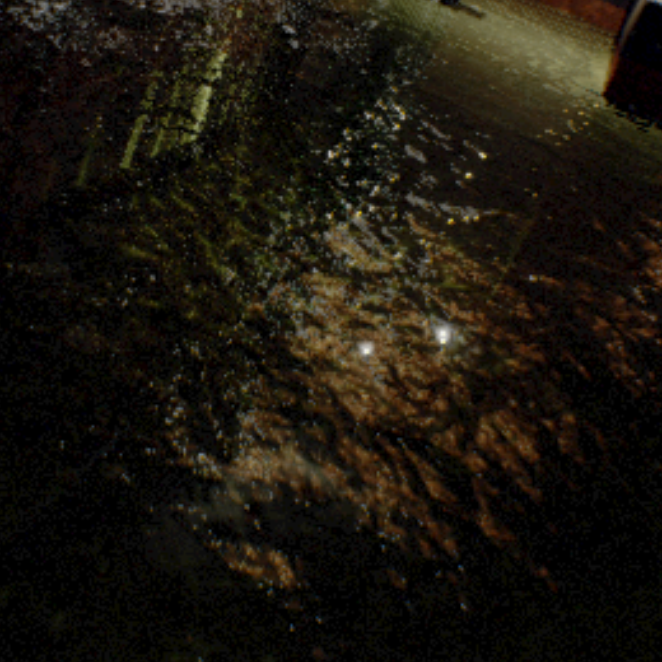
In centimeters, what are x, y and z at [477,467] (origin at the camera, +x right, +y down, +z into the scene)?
(154, 136, 970)

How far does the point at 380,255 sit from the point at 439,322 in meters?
2.33

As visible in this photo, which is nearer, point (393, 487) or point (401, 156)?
point (393, 487)

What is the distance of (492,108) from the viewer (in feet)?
64.7

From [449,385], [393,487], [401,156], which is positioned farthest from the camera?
[401,156]

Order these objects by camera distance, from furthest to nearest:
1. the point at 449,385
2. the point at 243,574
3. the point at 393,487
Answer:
1. the point at 449,385
2. the point at 393,487
3. the point at 243,574

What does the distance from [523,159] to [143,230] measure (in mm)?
11940

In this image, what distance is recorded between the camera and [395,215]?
48.2 feet

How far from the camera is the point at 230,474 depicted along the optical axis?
8349 millimetres

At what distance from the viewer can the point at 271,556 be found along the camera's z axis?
310 inches

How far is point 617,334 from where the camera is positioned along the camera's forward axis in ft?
35.2

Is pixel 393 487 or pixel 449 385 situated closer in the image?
pixel 393 487

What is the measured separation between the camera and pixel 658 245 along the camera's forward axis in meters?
10.1

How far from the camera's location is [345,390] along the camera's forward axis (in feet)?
32.1

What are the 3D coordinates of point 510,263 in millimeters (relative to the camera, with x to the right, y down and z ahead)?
(2250, -943, 10783)

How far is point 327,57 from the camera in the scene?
15.8 metres

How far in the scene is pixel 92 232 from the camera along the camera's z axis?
30.5ft

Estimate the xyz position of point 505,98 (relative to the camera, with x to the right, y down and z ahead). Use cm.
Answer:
(420, -568, 1951)

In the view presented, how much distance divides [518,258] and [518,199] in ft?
19.2

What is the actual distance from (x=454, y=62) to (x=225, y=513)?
14711 millimetres

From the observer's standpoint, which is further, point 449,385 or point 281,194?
point 281,194

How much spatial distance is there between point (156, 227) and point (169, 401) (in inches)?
105

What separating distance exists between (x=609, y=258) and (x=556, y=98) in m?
10.1
